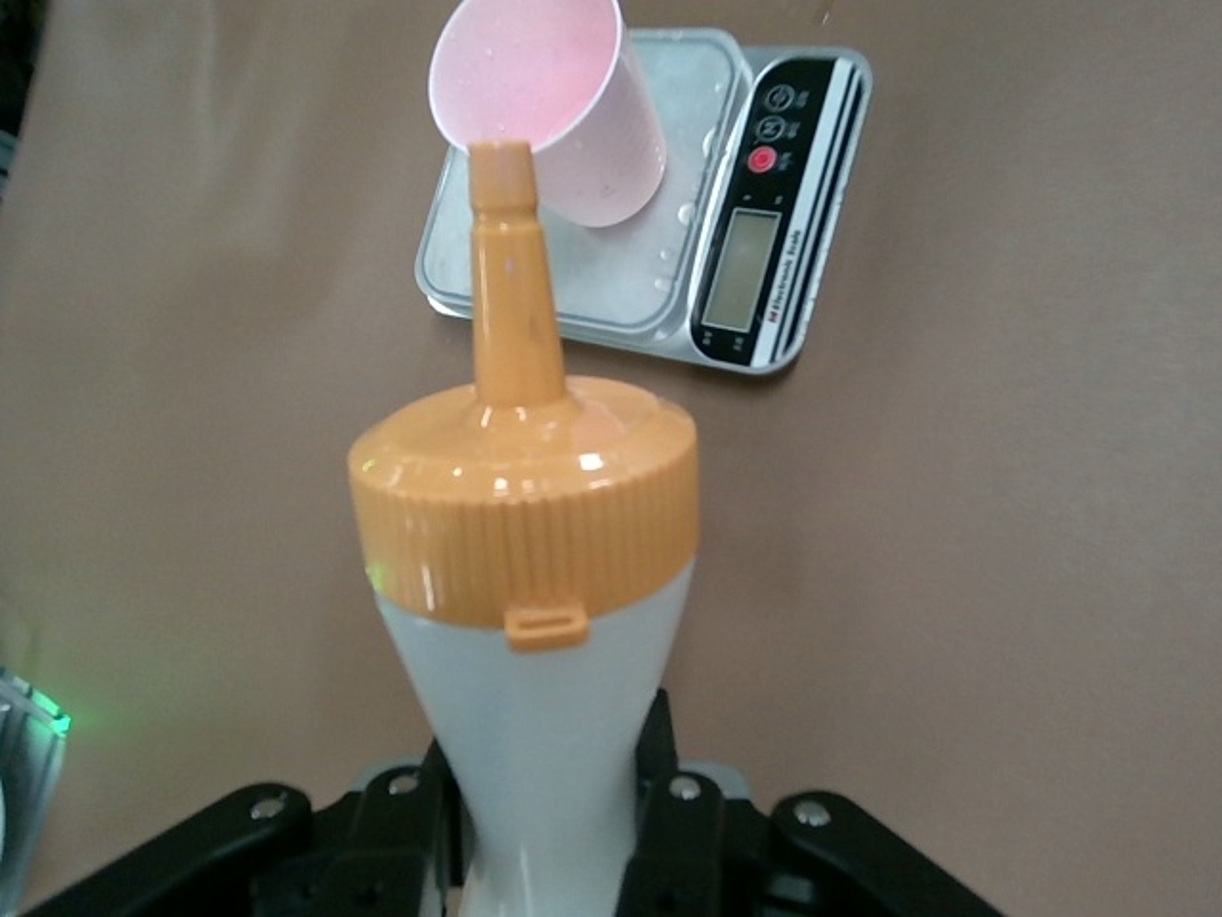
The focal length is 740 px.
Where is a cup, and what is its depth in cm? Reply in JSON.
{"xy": [554, 96], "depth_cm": 26.2}
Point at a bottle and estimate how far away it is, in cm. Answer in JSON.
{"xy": [526, 516], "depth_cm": 8.8}
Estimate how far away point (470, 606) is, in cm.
9.3
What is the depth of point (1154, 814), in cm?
25.8
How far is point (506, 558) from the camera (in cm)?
9.0
